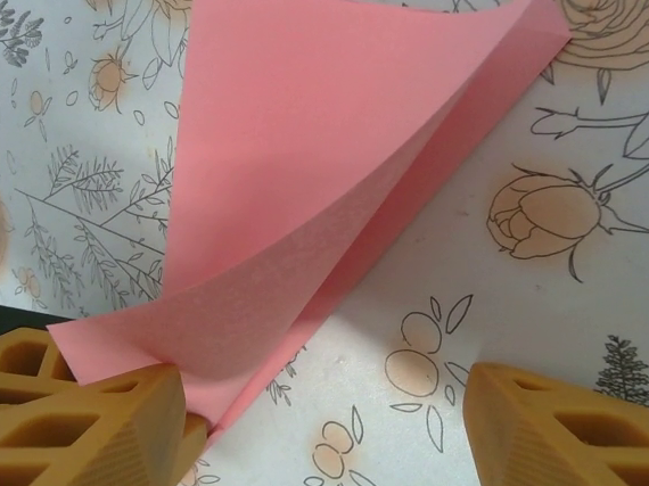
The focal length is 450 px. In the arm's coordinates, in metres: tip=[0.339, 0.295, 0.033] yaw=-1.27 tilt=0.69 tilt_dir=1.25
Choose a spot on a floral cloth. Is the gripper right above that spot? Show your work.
Floral cloth: pixel (543, 263)
Going straight down, the gripper lands at: (365, 359)
Error right in the picture ~ 0.038 m
Error up in the picture ~ 0.026 m
Picture right, in the arm's axes = (cos(yaw), sin(yaw)) = (cos(-1.27), sin(-1.27)) = (0.296, -0.955)
Picture up, in the arm's axes = (-sin(yaw), cos(yaw)) = (0.955, 0.296)
Move = error right * picture right + error up * picture up = 0.038 * (0.296, -0.955) + 0.026 * (0.955, 0.296) = (0.036, -0.029) m
New position = tip + move = (0.339, 0.295) + (0.036, -0.029) = (0.375, 0.266) m
Distance to move = sqrt(0.036**2 + (-0.029)**2) = 0.046 m
Lined up (within 0.02 m)? 0.046 >= 0.02, so no
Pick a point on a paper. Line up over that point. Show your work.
Paper: pixel (330, 112)
Going straight down, the gripper lands at: (365, 359)
Error right in the picture ~ -0.006 m
Error up in the picture ~ 0.057 m
Picture right, in the arm's axes = (cos(yaw), sin(yaw)) = (cos(-1.27), sin(-1.27)) = (0.296, -0.955)
Picture up, in the arm's axes = (-sin(yaw), cos(yaw)) = (0.955, 0.296)
Move = error right * picture right + error up * picture up = -0.006 * (0.296, -0.955) + 0.057 * (0.955, 0.296) = (0.053, 0.023) m
New position = tip + move = (0.339, 0.295) + (0.053, 0.023) = (0.392, 0.318) m
Distance to move = sqrt(0.053**2 + 0.023**2) = 0.058 m
Lined up already (within 0.02 m)? 0.058 >= 0.02, so no
